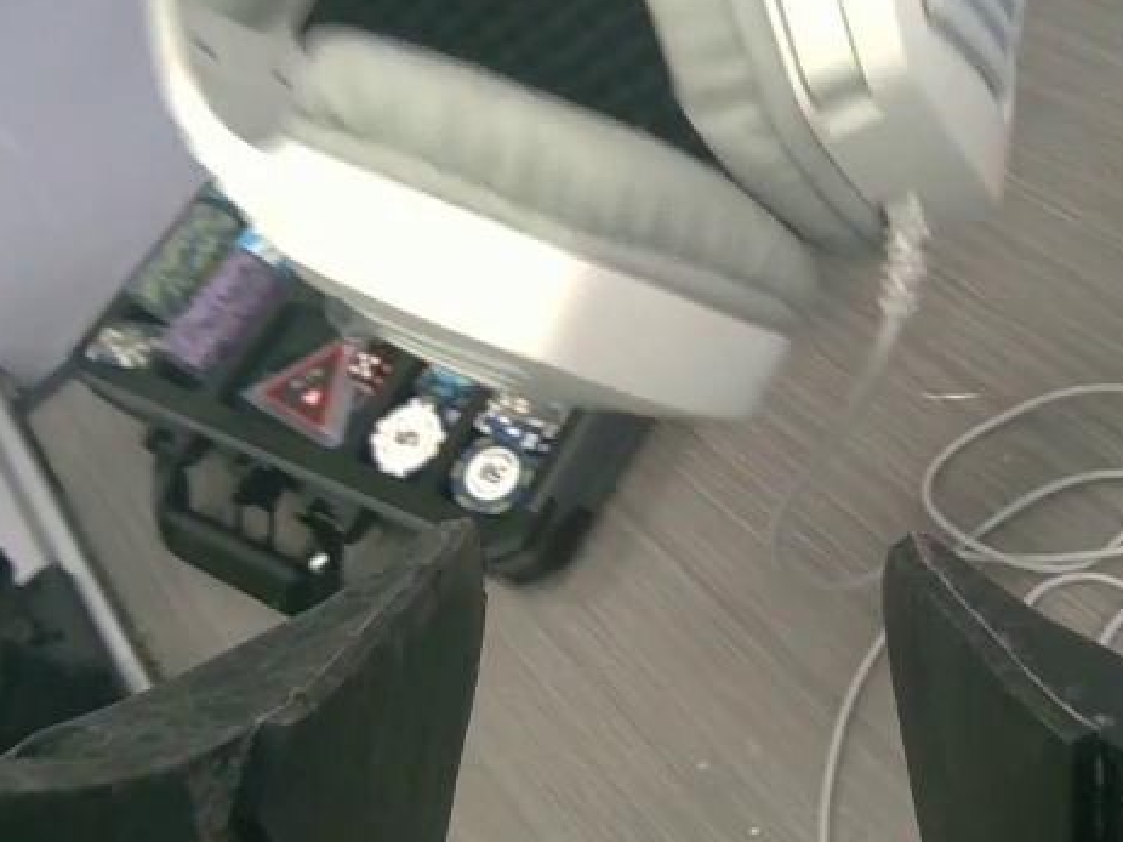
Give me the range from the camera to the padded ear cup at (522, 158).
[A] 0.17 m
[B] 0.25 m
A
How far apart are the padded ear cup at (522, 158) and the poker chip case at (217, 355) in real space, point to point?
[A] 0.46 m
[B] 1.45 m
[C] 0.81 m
A
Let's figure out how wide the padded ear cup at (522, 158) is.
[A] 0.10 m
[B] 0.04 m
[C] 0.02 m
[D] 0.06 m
C
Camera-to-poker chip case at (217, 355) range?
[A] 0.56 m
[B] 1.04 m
A
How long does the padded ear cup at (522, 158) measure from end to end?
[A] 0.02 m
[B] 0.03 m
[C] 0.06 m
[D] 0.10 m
D
